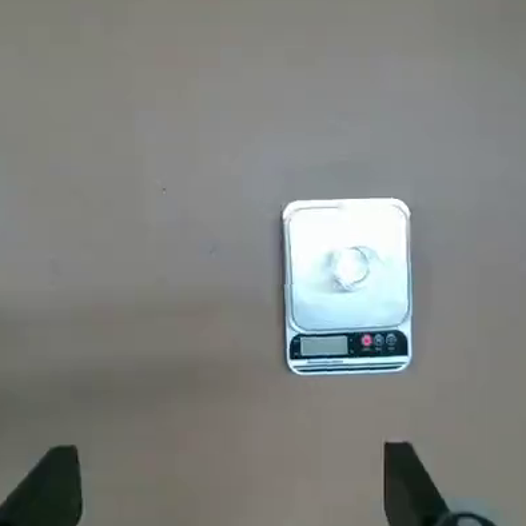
- Exercise: find the lateral displacement from the fingertips to the white electronic scale located at (x=347, y=285). Roughly is fine. Don't use digits.
- Right by one hundred one millimetres.
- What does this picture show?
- A small digital scale with a clear, shiny round object on its platform sits on a plain greyish-brown surface, with two dark gripper fingers at the bottom edge.
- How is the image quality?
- Slightly soft, with bright glare in places
- If we only count the gripper's forward direction, how far is the white electronic scale located at (x=347, y=285) from the fingertips? Roughly is fine. Don't use digits.
- Four hundred thirty-four millimetres.
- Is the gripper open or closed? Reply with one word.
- Open
